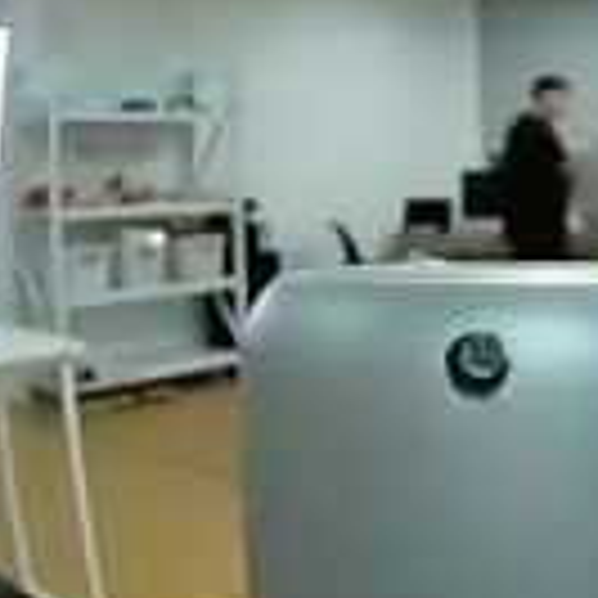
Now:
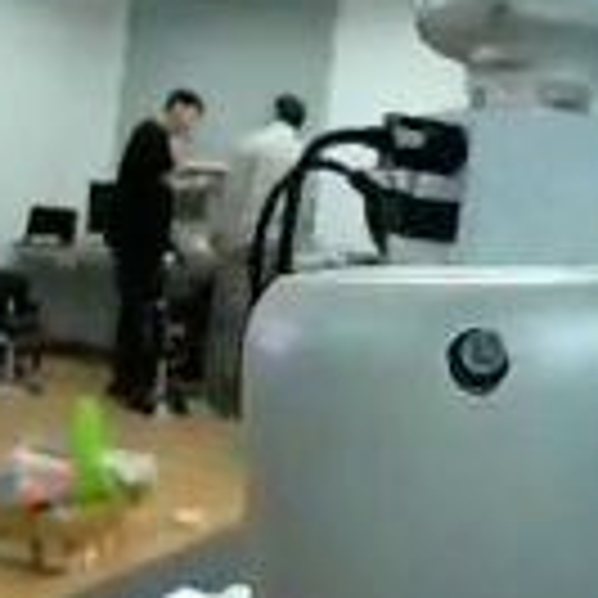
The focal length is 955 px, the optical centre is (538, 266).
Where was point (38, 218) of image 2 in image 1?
[413, 209]
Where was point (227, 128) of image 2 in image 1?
[593, 108]
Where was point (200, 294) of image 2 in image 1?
hidden
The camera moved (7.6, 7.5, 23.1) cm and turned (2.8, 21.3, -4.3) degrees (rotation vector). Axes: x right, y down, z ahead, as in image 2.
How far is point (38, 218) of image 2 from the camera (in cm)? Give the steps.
In image 1: (413, 209)
Lens distortion: too large to triangulate
Depth ≈ 520.4 cm
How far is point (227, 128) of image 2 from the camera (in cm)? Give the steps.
In image 1: (593, 108)
Lens distortion: too large to triangulate
Depth ≈ 539.9 cm
